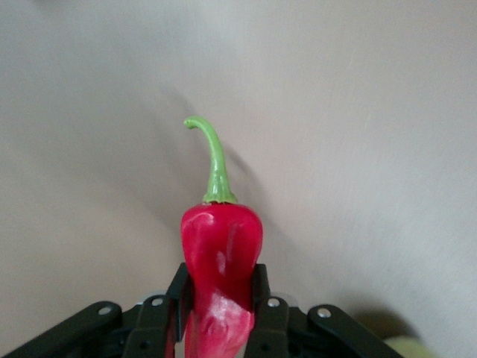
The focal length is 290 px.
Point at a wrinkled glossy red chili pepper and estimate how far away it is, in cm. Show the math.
Position in the image: (220, 230)
Edges: (182, 237), (261, 237)
Size in pixels = 261 - 182 = 79 px
Physical size ≈ 4.1 cm
Distance = focal length · physical size / size in pixels = 290 · 4.1 / 79 = 15.1 cm
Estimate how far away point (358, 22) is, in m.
0.18
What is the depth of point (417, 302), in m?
0.20
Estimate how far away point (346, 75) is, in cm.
18.2
